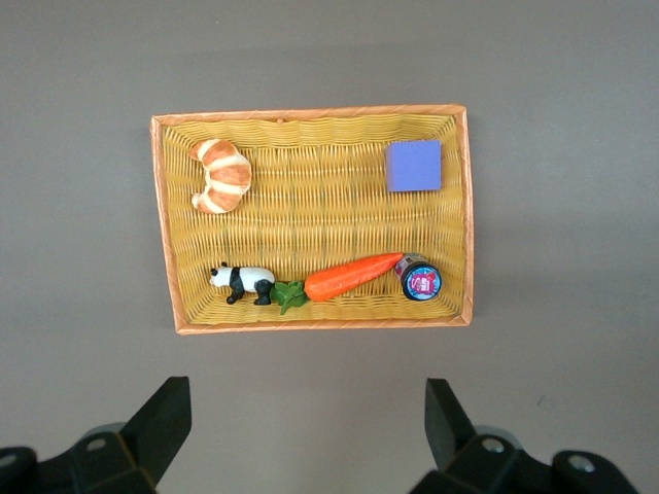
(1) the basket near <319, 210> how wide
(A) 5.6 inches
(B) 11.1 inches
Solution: B
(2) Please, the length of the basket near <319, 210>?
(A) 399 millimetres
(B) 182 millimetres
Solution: A
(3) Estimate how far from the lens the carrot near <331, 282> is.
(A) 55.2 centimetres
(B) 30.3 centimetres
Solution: A
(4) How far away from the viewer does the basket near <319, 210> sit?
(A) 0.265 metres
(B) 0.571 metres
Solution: B
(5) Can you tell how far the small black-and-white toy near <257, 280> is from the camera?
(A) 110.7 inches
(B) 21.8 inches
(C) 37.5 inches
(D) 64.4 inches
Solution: B
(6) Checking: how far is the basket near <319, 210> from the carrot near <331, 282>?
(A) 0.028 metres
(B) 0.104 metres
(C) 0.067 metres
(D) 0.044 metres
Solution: B
